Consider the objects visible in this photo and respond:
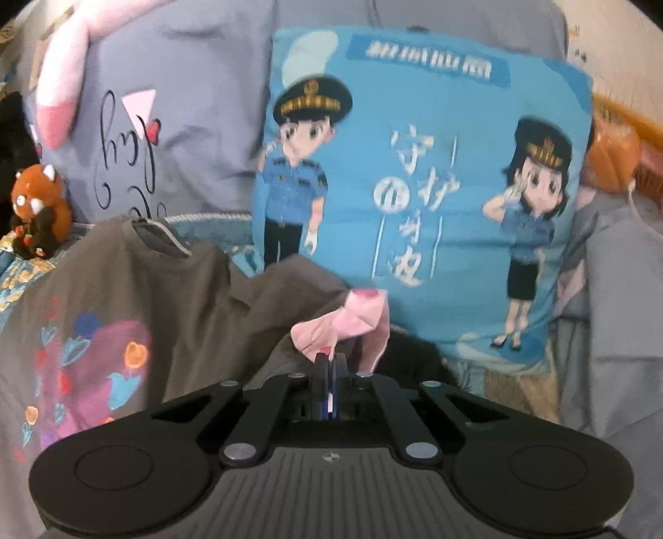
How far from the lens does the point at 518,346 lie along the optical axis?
287 millimetres

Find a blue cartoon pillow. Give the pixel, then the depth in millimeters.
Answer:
(414,165), 270 millimeters

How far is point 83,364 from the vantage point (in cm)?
23.9

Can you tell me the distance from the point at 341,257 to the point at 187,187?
350 mm

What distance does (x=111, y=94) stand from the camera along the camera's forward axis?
41.7 centimetres

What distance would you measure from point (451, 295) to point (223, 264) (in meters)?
0.25

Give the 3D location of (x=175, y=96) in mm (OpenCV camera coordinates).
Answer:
(-267, -331, 401)

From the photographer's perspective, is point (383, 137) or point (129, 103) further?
point (129, 103)

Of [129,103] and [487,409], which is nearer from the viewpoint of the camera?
[487,409]

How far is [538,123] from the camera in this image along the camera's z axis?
0.24 m

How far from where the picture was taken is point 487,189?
262 millimetres

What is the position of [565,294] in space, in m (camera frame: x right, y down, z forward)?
(0.272, 0.005, 0.282)

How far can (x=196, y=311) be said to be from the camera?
28.1cm

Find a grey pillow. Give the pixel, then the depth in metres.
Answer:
(174,124), 0.426 metres

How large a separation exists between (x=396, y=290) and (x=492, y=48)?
31.5cm

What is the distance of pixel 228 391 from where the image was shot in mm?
83

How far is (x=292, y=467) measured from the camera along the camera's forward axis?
53 millimetres

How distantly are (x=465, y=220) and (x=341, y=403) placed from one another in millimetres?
238

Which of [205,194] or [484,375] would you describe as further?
[205,194]

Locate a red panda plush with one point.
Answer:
(37,207)
